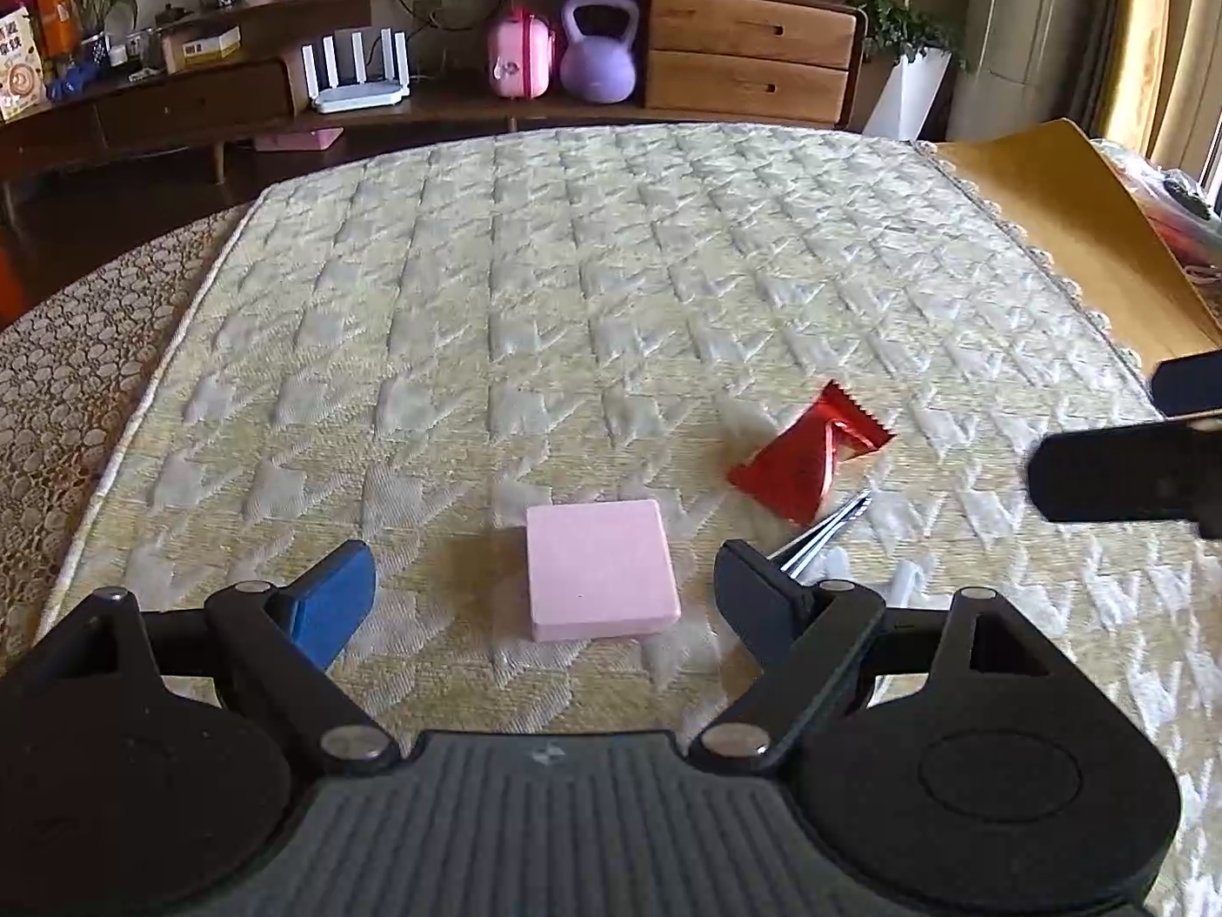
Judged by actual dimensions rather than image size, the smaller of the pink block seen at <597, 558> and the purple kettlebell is the pink block.
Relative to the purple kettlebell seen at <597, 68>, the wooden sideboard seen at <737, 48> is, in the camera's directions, 32 cm right, 5 cm up and 6 cm back.
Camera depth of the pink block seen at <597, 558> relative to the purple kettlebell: closer.
